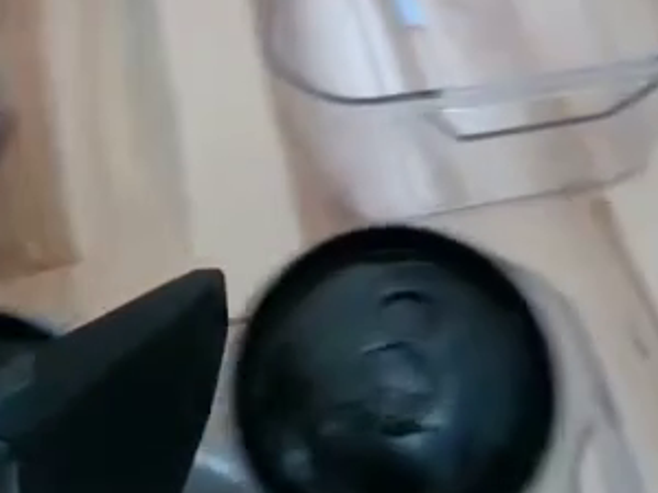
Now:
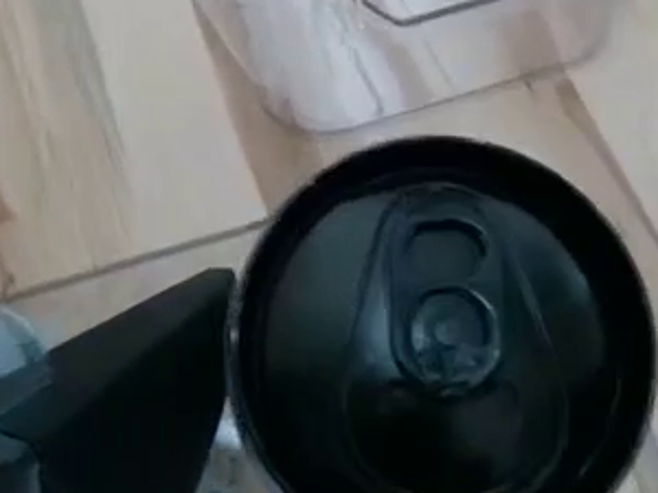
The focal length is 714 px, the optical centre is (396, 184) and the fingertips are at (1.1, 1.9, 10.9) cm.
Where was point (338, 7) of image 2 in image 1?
[410, 121]
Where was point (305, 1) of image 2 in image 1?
[383, 114]
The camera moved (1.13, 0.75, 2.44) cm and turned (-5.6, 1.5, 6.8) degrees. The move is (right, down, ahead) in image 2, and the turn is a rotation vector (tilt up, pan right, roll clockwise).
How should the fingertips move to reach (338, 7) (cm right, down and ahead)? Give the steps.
In image 1: (410, 121)
Lens distortion: small
With the camera's turn undone = (410, 121) rotated by (5.6, -1.5, -6.8) degrees = (380, 50)
Shift in y = 50 - 7 = 43 px
Pixels from centre = 50 - 184 = -134 px
Depth = (focal length * move down - pixels from centre * move ahead) / shift = (714 * 0.75 - (-134) * 2.44) / 43 = (535.5 - (-326.96)) / 43 = 862.46 / 43 = 20.1 cm
Right of the camera = (x - centre x) * depth / focal length = (338 - 396) * 20.1 / 714 = -1.6 cm
Down from the camera = (y - centre y) * depth / focal length = (7 - 184) * 20.1 / 714 = -5.0 cm
From the fingertips = (right, down, depth) - fingertips = (-1.6, -5.0, 20.1) - (1.1, 1.9, 10.9) = (-2.7, -6.9, 9.2) cm
If I closed now, would that point be between the fingertips? no
